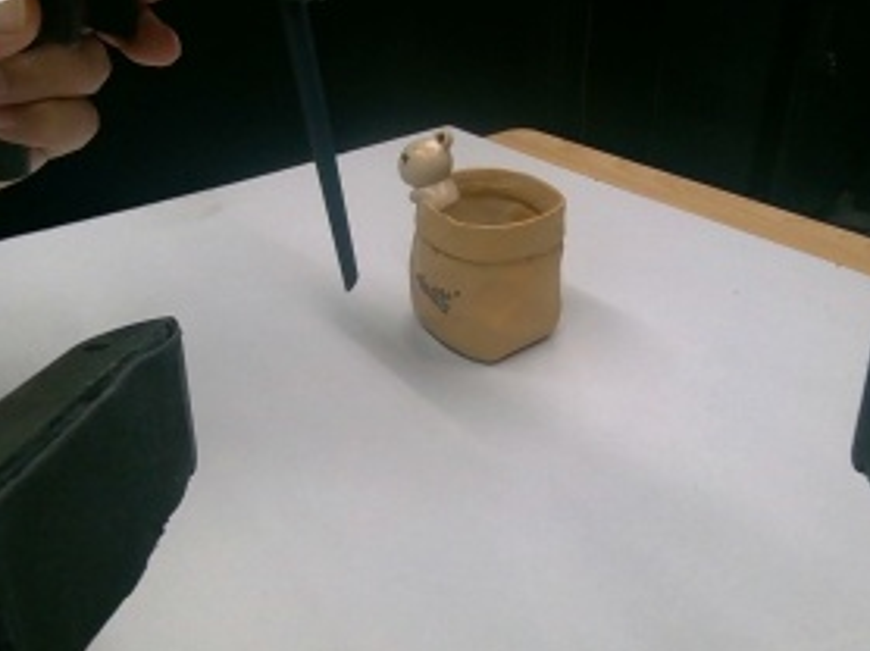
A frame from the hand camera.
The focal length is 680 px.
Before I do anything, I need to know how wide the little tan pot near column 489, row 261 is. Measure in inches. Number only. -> 3.0
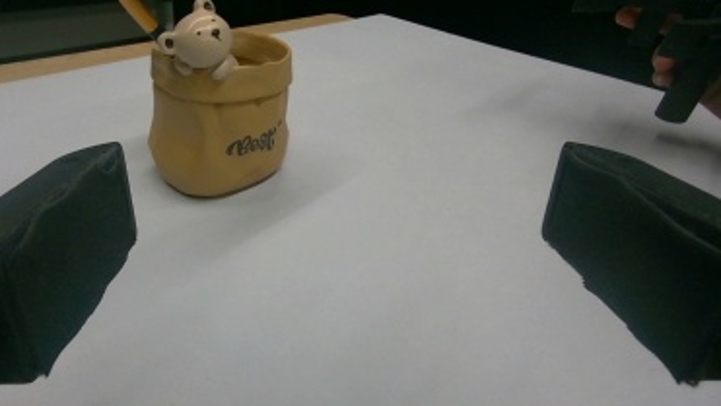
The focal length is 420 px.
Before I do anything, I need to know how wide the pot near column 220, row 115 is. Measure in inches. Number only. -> 2.9
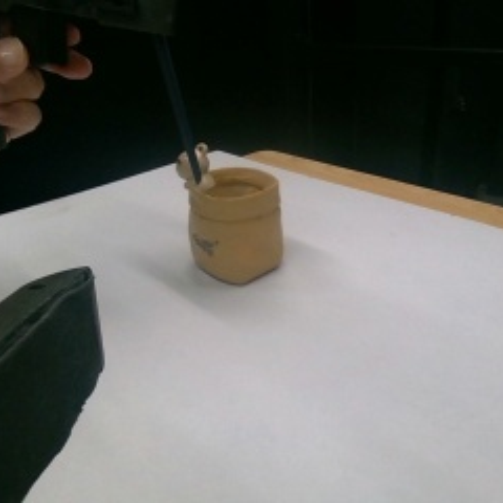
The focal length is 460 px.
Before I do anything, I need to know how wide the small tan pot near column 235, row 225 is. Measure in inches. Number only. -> 2.9
